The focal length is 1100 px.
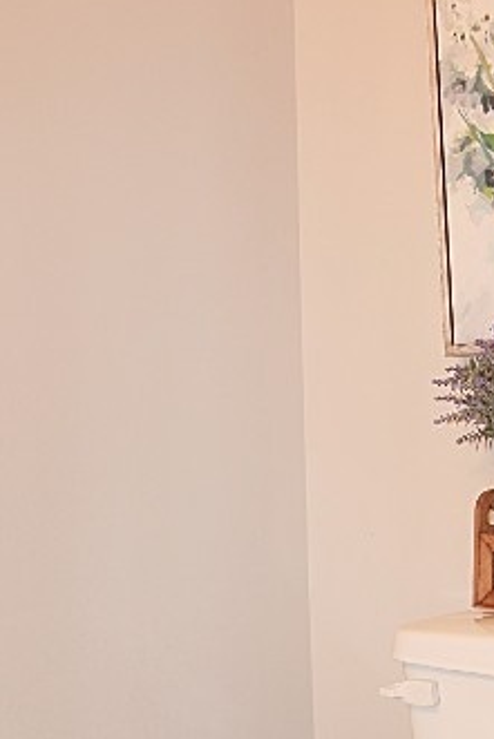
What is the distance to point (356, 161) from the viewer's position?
1.76m

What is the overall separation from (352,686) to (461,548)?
0.32 m

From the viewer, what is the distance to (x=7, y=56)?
1.48 metres

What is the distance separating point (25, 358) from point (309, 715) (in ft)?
2.47

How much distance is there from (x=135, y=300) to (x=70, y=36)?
35 centimetres

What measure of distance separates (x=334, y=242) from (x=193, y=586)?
59 cm

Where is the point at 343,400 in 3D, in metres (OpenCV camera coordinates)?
(0.15, 0.05, 1.75)

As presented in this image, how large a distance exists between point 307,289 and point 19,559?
0.68m

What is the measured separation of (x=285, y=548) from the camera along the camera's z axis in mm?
1744

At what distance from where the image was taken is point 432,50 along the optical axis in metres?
1.61

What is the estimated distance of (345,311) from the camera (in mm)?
1757

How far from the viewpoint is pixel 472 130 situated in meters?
1.55

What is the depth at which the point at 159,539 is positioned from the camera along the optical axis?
5.14 ft

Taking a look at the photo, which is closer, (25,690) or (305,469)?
(25,690)

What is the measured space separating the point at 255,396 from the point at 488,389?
16.5 inches

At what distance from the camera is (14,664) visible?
4.54 ft

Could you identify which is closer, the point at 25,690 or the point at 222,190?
the point at 25,690

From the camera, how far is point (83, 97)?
1.56 m

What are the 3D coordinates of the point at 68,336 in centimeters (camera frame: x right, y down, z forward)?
(-23, -4, 150)

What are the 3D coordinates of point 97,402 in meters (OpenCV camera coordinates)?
(-0.20, 0.05, 1.51)

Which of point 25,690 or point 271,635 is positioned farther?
point 271,635
